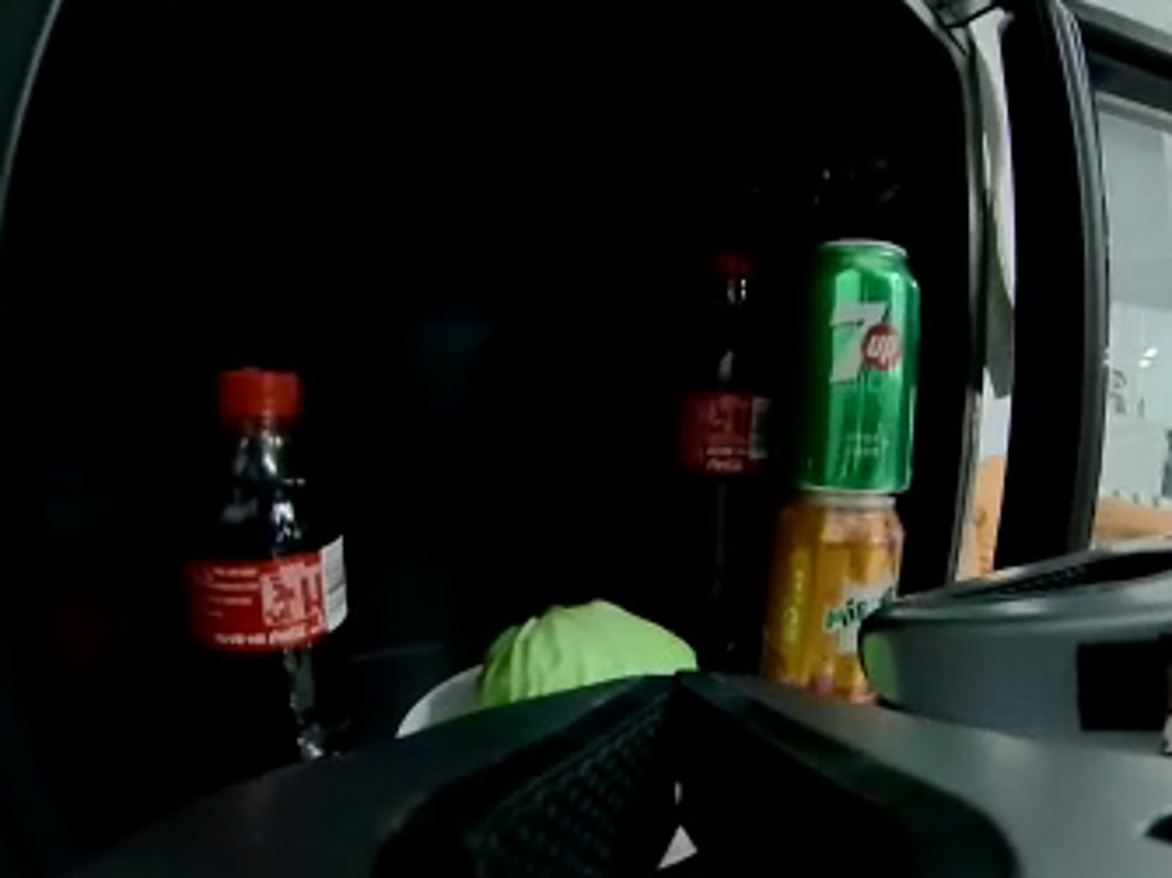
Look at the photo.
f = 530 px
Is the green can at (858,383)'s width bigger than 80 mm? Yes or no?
No
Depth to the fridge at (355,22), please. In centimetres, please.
17.6
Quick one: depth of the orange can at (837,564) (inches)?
8.3
